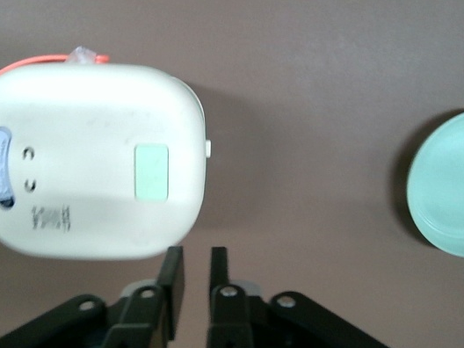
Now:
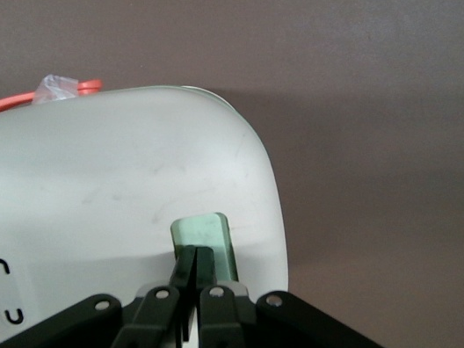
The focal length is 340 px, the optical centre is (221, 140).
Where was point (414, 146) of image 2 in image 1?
[326, 153]
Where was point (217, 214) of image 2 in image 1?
[164, 147]
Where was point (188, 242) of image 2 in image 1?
[143, 162]
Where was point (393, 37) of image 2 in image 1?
[323, 70]
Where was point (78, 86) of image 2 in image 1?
[95, 57]
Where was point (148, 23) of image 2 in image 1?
[148, 24]
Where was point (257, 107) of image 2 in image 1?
[217, 102]
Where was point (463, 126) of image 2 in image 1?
[364, 145]
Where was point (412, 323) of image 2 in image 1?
[305, 289]
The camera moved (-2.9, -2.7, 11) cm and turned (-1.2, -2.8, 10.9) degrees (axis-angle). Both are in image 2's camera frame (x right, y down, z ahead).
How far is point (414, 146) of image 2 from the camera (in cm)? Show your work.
Match in image 1: (326, 153)
Lens distortion: small
Without the rotation = (326, 153) rotated by (1.2, 2.8, -10.9) degrees = (344, 124)
Shift in x = 344 − 414 = -70 px
Pixels from centre = 344 − 221 = 123 px
Depth = (focal length × move right − pixels from centre × move ahead) ÷ shift = (340 × (-2.9) − 123 × 11) ÷ (-70) = (-986 − 1353) ÷ (-70) = -2339 ÷ (-70) = 33.4 cm
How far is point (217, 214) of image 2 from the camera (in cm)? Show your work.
Match in image 1: (164, 147)
Lens distortion: small
Without the rotation = (164, 147) rotated by (1.2, 2.8, -10.9) degrees = (183, 149)
Shift in y = 149 − 214 = -65 px
Pixels from centre = 149 − 140 = 9 px
Depth = (focal length × move down − pixels from centre × move ahead) ÷ shift = (340 × (-2.7) − 9 × 11) ÷ (-65) = (-918 − 99) ÷ (-65) = -1017 ÷ (-65) = 15.6 cm
